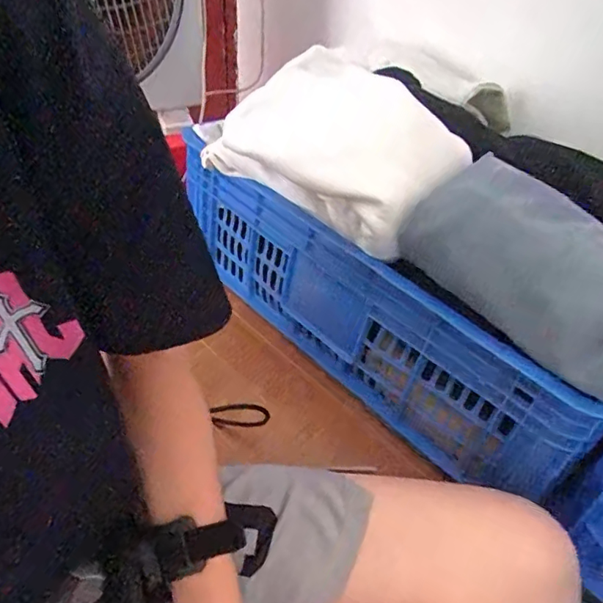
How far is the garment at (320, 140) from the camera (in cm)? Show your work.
Opposite edges: (201, 152), (472, 160)
Actual size ≈ 28.6 cm
Apparent size = √((472 − 201)² + (160 − 152)²) = 271 px
Focal length ≈ 530 px
Depth = focal length × actual size ÷ apparent size = 530 × 28.6 ÷ 271 = 55.9 cm
